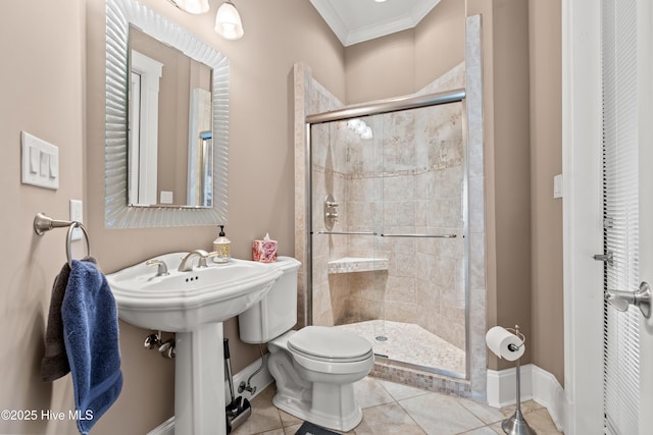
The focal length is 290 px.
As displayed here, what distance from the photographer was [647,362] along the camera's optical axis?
1.72 ft

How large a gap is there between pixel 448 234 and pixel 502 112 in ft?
3.03

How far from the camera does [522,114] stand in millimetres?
1737

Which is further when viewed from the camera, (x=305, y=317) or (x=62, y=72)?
(x=305, y=317)

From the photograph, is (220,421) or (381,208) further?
(381,208)

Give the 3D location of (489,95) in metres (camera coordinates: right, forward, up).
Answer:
(0.95, 1.70, 0.71)

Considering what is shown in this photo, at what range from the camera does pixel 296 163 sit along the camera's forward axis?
222 centimetres

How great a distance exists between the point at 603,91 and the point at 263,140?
174cm

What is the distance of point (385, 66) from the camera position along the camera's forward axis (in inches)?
118

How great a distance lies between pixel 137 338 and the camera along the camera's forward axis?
122cm

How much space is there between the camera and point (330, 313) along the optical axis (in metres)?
2.52

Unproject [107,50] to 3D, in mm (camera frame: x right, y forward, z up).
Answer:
(-849, 1134, 649)

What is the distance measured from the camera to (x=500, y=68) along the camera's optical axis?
67.5 inches

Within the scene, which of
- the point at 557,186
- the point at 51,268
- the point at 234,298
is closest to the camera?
the point at 51,268

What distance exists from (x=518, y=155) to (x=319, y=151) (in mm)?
1380

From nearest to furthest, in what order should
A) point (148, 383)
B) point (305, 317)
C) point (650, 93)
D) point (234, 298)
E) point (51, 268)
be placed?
point (650, 93) < point (51, 268) < point (234, 298) < point (148, 383) < point (305, 317)

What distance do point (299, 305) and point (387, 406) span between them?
0.88 metres

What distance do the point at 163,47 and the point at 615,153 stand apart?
6.45ft

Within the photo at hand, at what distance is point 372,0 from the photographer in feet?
8.59

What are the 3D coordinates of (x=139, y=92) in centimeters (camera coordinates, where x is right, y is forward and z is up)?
(-81, 126, 54)

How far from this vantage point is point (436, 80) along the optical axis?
254 cm

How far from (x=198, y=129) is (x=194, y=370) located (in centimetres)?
114

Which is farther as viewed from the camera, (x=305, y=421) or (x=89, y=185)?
(x=305, y=421)
